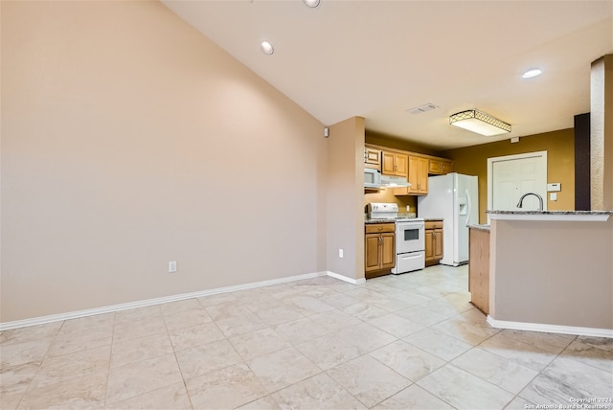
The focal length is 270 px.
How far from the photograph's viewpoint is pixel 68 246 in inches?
104

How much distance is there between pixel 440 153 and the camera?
6.20m

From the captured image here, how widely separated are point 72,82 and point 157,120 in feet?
2.57

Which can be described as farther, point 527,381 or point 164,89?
point 164,89

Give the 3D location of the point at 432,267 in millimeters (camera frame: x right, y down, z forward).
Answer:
(2300, 1146, 4875)

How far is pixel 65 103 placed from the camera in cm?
264

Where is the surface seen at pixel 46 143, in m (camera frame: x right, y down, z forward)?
(-2.49, -0.59, 2.56)

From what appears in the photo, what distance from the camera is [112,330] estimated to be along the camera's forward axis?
238 centimetres

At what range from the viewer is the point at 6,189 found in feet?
7.95

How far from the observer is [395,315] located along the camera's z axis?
2.70m

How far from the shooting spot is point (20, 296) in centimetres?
247

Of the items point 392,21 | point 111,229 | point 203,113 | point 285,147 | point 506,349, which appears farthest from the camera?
point 285,147

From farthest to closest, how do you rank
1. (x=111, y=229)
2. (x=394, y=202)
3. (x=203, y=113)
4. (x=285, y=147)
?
(x=394, y=202)
(x=285, y=147)
(x=203, y=113)
(x=111, y=229)

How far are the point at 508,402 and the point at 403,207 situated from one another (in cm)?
435

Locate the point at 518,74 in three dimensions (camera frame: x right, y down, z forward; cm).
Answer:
(216, -133, 272)

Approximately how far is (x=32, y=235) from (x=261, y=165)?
2479 mm

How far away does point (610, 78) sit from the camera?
235cm

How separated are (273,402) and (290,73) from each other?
137 inches

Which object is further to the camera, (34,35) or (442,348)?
(34,35)

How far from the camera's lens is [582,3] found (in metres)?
1.89

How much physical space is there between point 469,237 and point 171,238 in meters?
3.52

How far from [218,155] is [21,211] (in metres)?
1.93

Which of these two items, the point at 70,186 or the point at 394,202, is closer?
the point at 70,186
